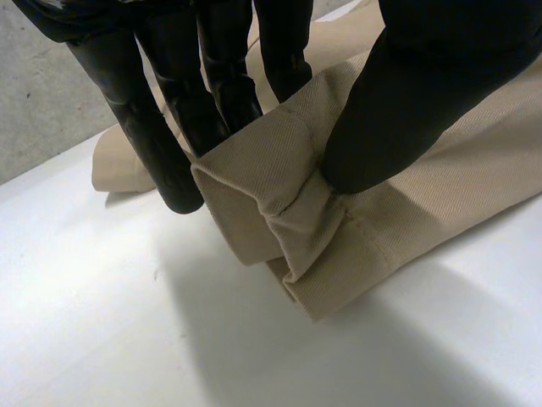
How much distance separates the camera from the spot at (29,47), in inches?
20.1 inches.

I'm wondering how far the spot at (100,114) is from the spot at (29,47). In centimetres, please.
13.3 centimetres.

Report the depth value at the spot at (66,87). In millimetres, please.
551 millimetres.

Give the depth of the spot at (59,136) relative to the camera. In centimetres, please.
56.9 centimetres.

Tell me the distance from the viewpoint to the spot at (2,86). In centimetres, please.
51.2 centimetres.

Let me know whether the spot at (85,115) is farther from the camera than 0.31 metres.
Yes.

